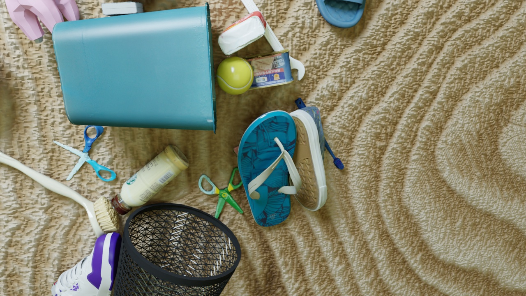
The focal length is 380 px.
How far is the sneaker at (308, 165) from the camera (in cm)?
77.5
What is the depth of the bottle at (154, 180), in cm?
72.7
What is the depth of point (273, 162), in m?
0.706
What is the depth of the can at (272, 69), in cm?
70.4
